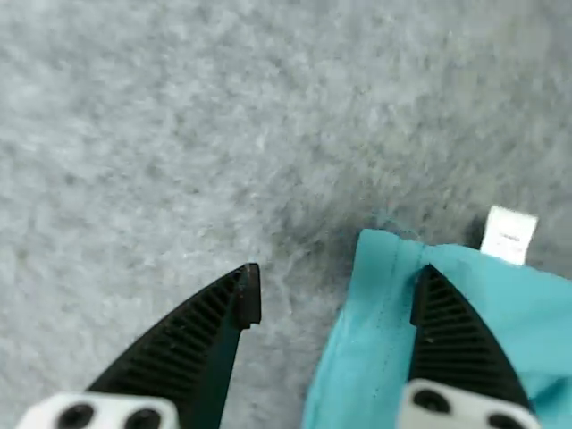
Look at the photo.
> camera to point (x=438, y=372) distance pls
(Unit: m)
0.083 meters.
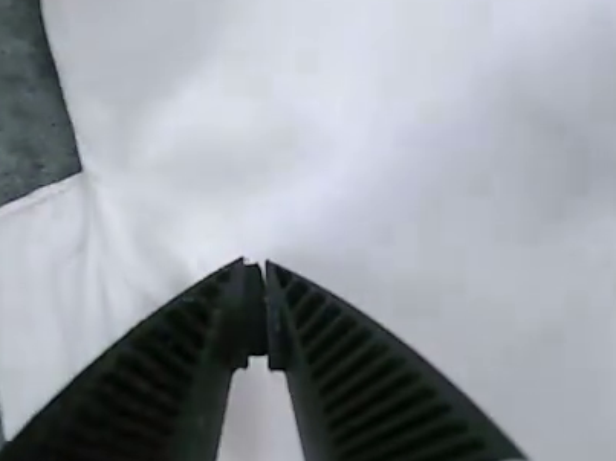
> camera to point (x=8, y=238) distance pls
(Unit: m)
0.147 meters.
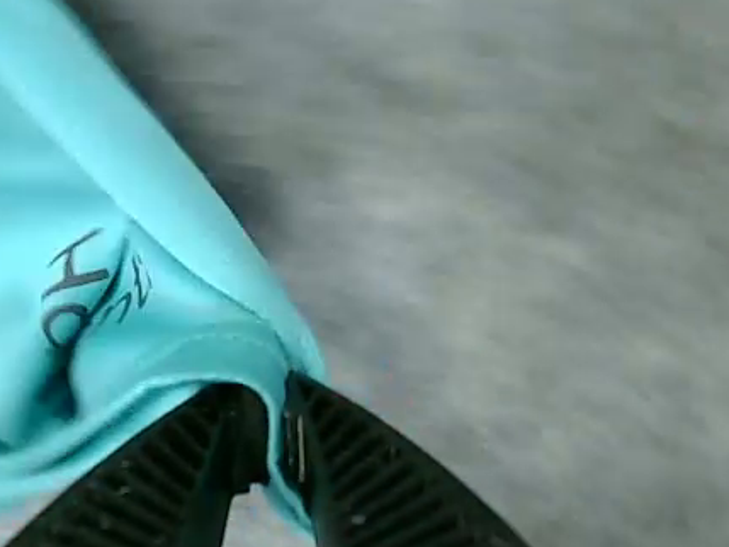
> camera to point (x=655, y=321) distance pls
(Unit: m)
0.241 meters.
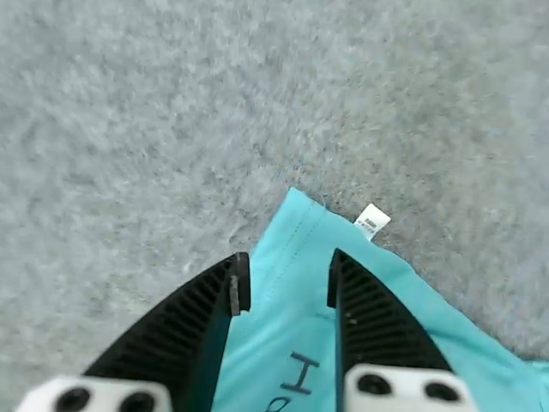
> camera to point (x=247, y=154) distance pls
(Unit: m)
0.178 meters.
